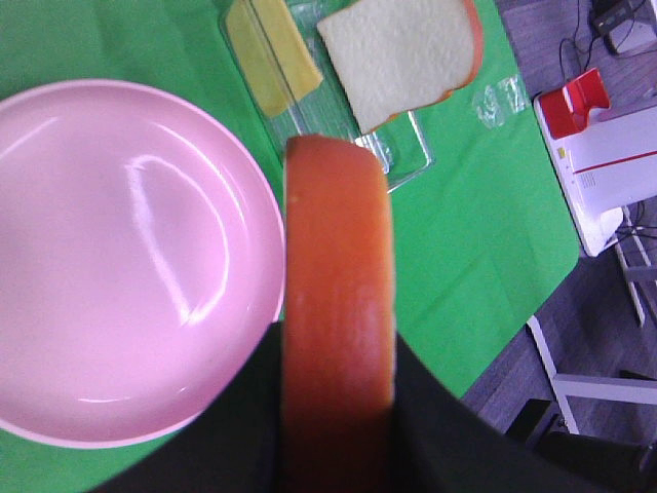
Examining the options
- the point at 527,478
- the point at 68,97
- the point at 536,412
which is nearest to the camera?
the point at 527,478

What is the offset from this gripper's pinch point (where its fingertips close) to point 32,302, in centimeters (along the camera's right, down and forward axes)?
(-15.6, 1.0, 15.2)

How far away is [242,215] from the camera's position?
0.363 m

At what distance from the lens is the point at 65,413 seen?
269 mm

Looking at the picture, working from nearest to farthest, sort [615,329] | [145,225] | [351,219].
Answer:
[351,219] < [145,225] < [615,329]

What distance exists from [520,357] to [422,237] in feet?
5.342

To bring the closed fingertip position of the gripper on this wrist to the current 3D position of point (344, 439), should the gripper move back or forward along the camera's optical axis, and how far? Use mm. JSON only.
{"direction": "back", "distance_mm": 43}

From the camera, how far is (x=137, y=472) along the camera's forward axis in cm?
6.3

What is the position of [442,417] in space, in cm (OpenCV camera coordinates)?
(1.8, 2.9, 7.8)

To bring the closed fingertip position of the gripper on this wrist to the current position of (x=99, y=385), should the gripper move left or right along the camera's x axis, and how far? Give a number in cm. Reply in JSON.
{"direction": "left", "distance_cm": 12.8}

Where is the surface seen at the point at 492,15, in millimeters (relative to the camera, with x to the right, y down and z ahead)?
(221, -277, 680)

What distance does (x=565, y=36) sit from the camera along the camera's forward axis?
7.609 feet

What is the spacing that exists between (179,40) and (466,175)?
13.73 inches

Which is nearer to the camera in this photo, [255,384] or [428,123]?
[255,384]

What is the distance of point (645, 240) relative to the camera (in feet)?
8.395

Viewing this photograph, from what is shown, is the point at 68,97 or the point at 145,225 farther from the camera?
the point at 145,225

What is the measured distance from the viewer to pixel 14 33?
0.997 feet

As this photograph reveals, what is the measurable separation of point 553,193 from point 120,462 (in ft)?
2.067

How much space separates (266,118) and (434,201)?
21.5 centimetres

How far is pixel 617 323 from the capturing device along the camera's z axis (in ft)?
8.226

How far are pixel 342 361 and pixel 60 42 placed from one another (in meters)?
0.322

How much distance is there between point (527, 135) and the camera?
69.2cm

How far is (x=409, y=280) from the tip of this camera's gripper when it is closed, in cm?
37.7

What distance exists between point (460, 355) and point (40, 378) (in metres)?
0.385

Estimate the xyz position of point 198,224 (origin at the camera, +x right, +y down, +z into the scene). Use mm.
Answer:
(-86, 0, 341)

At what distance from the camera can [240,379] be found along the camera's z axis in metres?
0.090

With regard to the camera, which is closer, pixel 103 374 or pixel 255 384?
pixel 255 384
